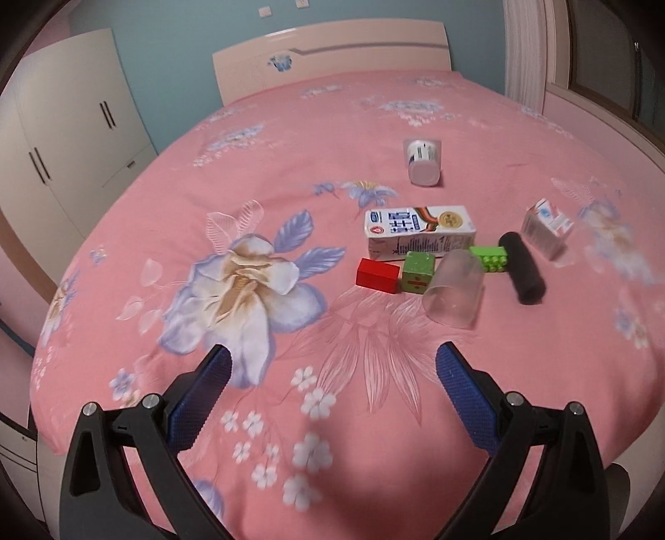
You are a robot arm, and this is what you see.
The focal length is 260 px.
<question>The point at (161,94) is how far from the camera (centimeters)?</question>
<answer>About 136.8 centimetres</answer>
<question>What's the depth of the point at (418,457) in this frame (centimeters)?</question>
<answer>About 14.1 centimetres</answer>
<question>How far off is the point at (414,384) from whoever took this picture (centimeters)?</question>
<answer>About 17.8 centimetres</answer>
<question>Work out how much farther the point at (510,270) lies from the camera than the point at (317,412) does. [centimeters]</question>
<answer>About 4.9 centimetres</answer>
<question>ok so the point at (215,223) and the point at (516,263), which one is further away from the camera in this shot</question>
<answer>The point at (215,223)</answer>
<question>Estimate, in the real 3D scene, the distance from the point at (510,270) to the point at (516,263). [centimeters]</question>
<answer>About 1.0 centimetres</answer>
<question>How far from the point at (414,384) is the point at (317,412) (centimeters)?</question>
<answer>About 7.7 centimetres</answer>
